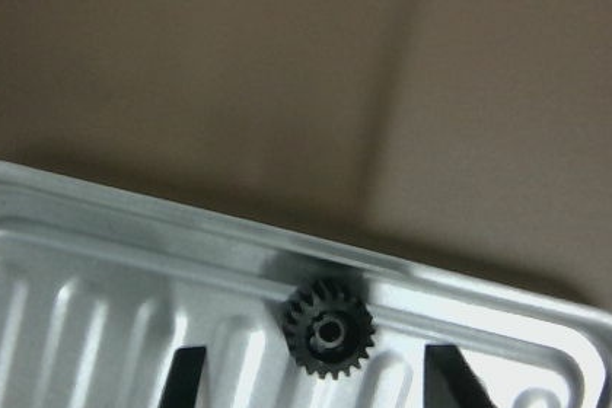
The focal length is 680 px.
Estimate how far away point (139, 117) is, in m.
0.168
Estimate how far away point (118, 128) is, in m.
0.168
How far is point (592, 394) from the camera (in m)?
0.177
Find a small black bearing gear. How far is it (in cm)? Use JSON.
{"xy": [328, 328], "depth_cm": 16.4}
